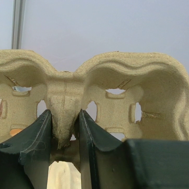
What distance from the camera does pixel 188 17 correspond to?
0.431 meters

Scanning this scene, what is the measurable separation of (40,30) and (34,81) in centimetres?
47.5

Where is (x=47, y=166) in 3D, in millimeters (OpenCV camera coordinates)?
(-31, 47, 106)

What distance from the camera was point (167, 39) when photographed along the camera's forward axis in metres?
0.467

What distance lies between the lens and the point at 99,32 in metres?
0.509

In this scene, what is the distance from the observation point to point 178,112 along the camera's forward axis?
0.154 meters

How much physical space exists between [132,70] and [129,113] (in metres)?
0.058

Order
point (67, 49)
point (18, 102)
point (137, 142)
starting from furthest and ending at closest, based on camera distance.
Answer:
point (67, 49) → point (18, 102) → point (137, 142)

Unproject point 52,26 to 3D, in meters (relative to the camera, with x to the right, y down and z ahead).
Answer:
(-0.138, -0.226, 0.543)

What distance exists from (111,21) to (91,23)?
5.7cm

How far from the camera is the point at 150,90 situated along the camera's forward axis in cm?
17.8

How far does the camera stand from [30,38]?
597 mm

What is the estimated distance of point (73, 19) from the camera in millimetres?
512

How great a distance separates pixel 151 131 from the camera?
0.174m

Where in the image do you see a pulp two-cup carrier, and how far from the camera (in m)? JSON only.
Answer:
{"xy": [63, 90], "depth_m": 0.130}

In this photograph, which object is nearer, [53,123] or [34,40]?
[53,123]

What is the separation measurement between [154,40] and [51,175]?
415 millimetres

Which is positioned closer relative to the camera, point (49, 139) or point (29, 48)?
point (49, 139)
